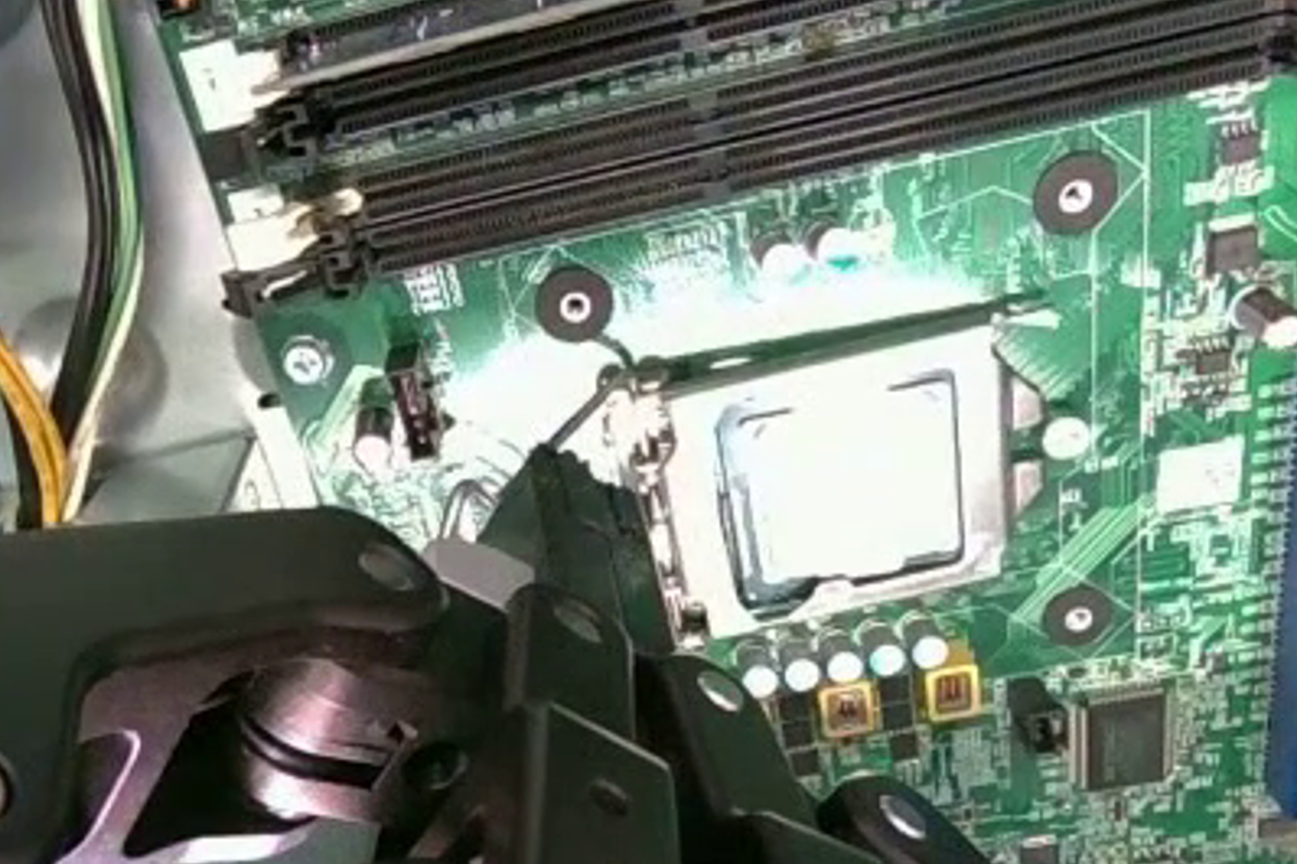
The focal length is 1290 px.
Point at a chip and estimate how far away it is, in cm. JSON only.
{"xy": [1116, 731], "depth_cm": 23.9}
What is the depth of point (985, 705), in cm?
24.0
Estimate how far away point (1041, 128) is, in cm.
18.6
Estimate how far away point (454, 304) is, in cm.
20.4
